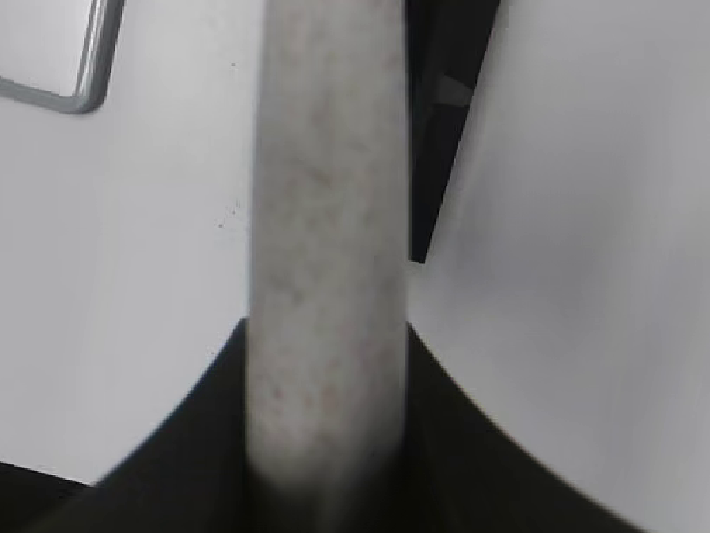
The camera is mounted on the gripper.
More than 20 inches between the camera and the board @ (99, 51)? Nope.
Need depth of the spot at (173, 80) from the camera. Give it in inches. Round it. About 12 inches.
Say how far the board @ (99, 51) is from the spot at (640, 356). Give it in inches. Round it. About 11 inches.
